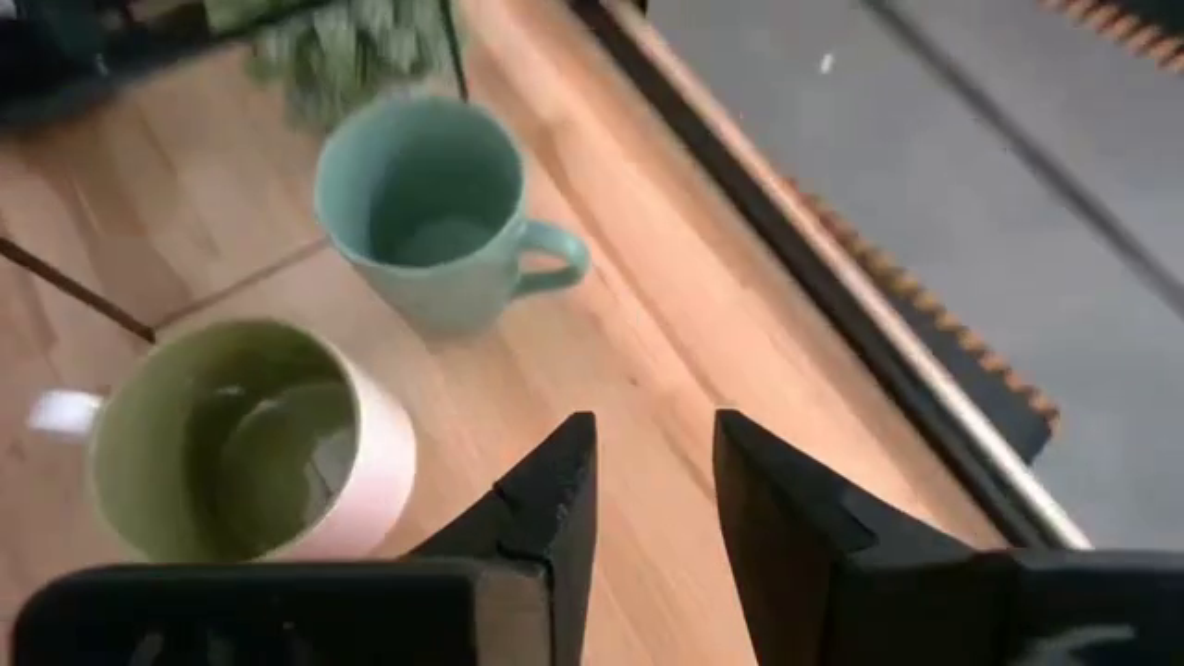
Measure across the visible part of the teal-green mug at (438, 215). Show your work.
Actual size: about 8.2 cm
Edge pixels: (358, 270), (522, 159)
Size in pixels = sqrt((522 - 358)^2 + (270 - 159)^2) = 198 px
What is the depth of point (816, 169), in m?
1.504
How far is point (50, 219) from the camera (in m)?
0.380
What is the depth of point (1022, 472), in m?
0.364
